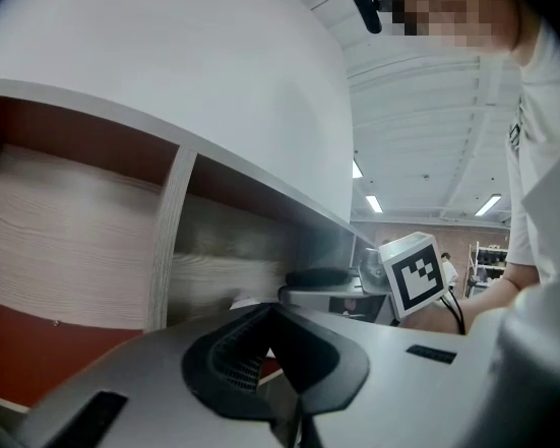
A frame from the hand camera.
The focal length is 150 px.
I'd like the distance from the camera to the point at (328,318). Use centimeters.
The point at (328,318) sits about 8.3 centimeters away.
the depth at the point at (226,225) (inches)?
Somewhere near 9.4 inches.
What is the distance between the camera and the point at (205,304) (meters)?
Its depth is about 0.213 meters.
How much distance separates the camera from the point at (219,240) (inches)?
It's roughly 9.0 inches from the lens.
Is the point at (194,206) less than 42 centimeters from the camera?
Yes.
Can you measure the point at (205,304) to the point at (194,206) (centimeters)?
About 15.6 centimeters, straight-line.
